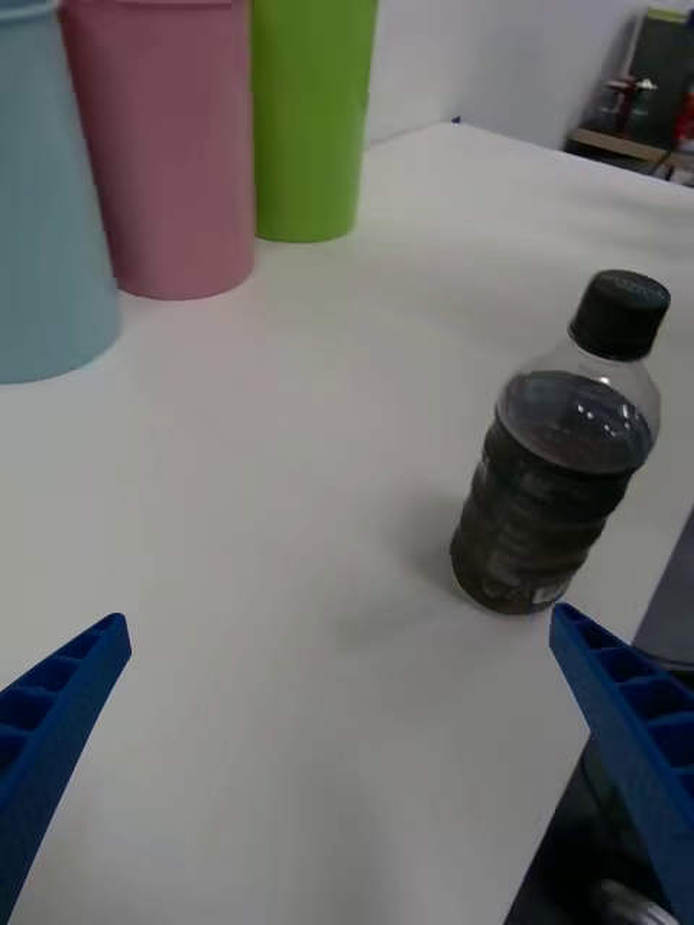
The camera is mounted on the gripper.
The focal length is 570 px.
<question>Locate a pink bin with one point. Answer "unknown" if you can't see it.</question>
<answer>(168, 145)</answer>
<question>Where in the image can you see a light blue bin? Answer "unknown" if you can't see it.</question>
<answer>(44, 203)</answer>
<question>Any PET bottle in view? (yes/no)</question>
<answer>Yes</answer>
<question>Point to a lime green bin, then give the depth in inches. Answer "unknown" if you can't see it.</question>
<answer>(310, 116), 21.1 inches</answer>
